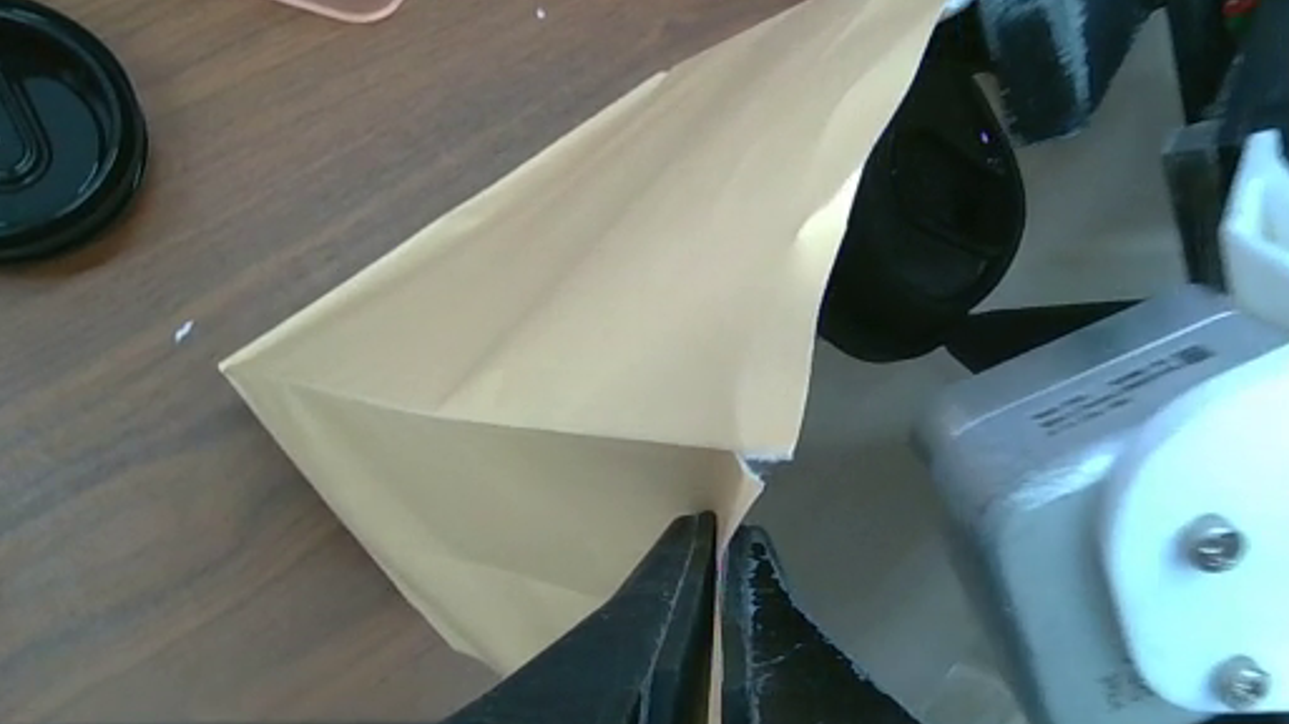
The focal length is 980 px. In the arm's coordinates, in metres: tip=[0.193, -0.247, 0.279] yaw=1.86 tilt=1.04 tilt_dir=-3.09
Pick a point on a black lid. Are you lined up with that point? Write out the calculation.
Black lid: pixel (51, 144)
Going straight down, the gripper lands at: (496, 534)
Offset right in the image ≈ -0.158 m
Offset up in the image ≈ 0.132 m
Image right, in the arm's axes = (cos(yaw), sin(yaw)) = (cos(1.86), sin(1.86)) = (-0.285, 0.958)
Image up, in the arm's axes = (-sin(yaw), cos(yaw)) = (-0.958, -0.285)
Move = offset right · image right + offset up · image up = -0.158 · (-0.285, 0.958) + 0.132 · (-0.958, -0.285) = (-0.081, -0.189) m
Target = tip + move = (0.193, -0.247) + (-0.081, -0.189) = (0.112, -0.436) m
Distance to move = √((-0.081)² + (-0.189)²) = 0.206 m
Lined up (within 0.02 m)? 0.206 ≥ 0.02, so no
